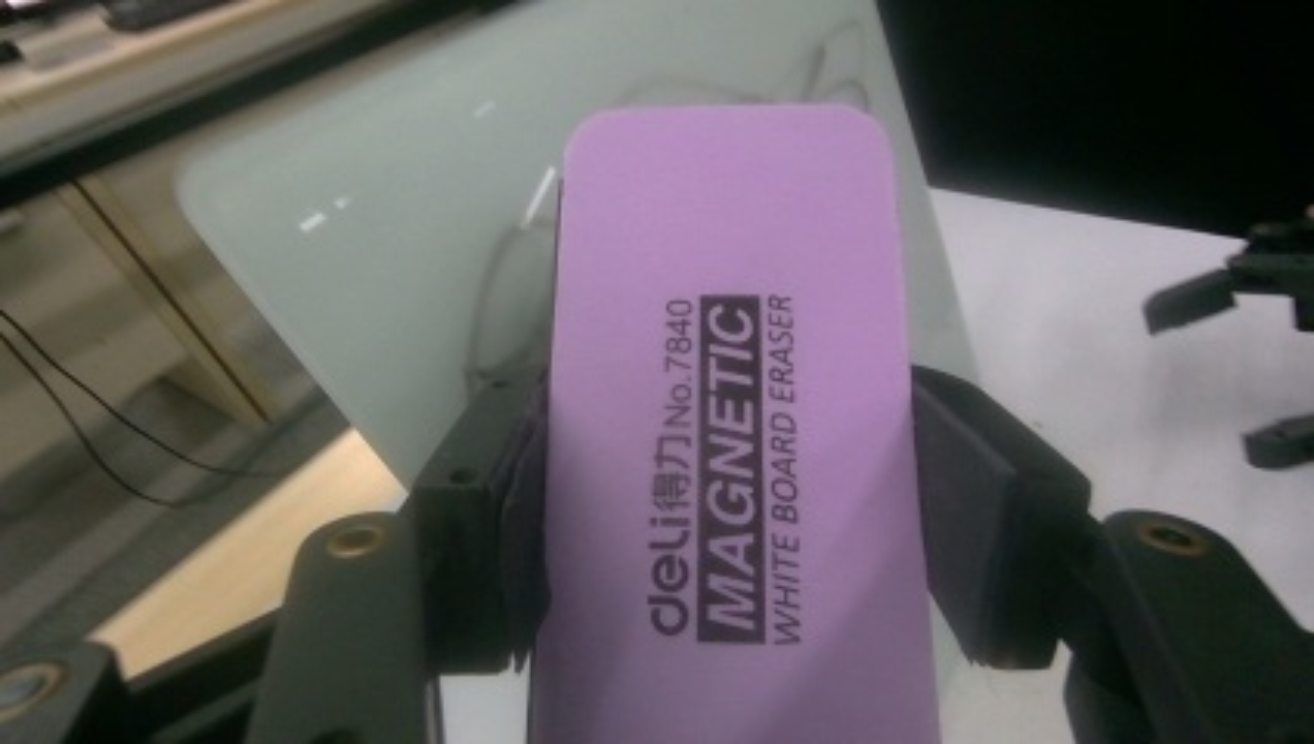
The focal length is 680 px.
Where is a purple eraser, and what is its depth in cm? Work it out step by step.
Location: (736, 630)
Edge pixels: (550, 424), (909, 424)
Apparent size = 909 − 550 = 359 px
True size ≈ 4.8 cm
Depth = focal length × true size ÷ apparent size = 680 × 4.8 ÷ 359 = 9.1 cm
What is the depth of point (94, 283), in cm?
110.7
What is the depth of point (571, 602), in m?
0.086
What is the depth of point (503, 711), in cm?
31.4
